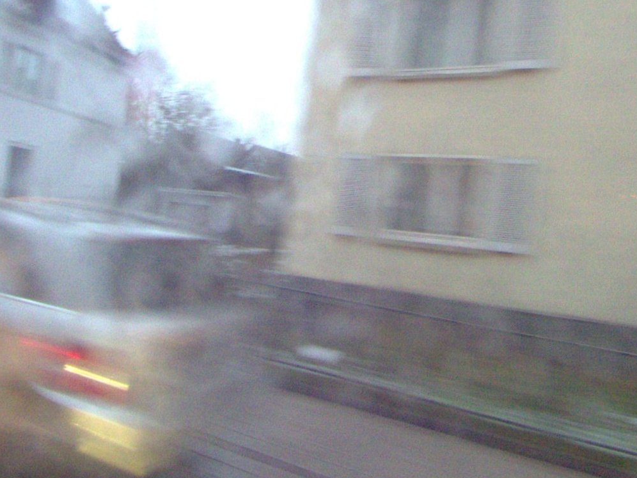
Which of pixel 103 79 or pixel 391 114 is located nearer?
pixel 391 114

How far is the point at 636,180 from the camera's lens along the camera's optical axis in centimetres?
800

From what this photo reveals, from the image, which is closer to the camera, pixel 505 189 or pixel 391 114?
pixel 505 189

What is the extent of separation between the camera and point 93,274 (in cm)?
299

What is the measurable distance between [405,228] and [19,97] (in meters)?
17.3

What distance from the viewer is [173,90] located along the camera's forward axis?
3308 centimetres

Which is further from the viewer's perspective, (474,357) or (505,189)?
(505,189)

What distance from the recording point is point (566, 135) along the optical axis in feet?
27.7

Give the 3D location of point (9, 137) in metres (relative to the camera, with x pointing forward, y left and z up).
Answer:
(21.56, 10.78, 3.39)

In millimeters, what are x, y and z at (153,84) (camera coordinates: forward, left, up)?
(6738, 1776, 1597)

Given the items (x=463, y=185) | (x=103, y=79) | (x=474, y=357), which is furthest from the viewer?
(x=103, y=79)

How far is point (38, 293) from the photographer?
2929 millimetres

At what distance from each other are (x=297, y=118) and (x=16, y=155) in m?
15.6

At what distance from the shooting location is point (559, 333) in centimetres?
828

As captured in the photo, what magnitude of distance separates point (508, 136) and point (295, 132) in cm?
349

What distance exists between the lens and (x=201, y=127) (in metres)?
36.1

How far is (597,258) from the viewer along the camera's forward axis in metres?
8.18

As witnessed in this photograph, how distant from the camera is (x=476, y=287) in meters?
8.96

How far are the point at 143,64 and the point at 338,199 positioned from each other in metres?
4.48

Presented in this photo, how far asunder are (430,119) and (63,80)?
61.5ft

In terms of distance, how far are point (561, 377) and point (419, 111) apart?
4.31 meters

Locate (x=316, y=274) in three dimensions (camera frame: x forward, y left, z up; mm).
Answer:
(10308, 42, -562)

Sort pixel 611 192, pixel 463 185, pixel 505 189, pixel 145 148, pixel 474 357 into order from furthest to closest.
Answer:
pixel 463 185 > pixel 505 189 > pixel 611 192 > pixel 474 357 > pixel 145 148
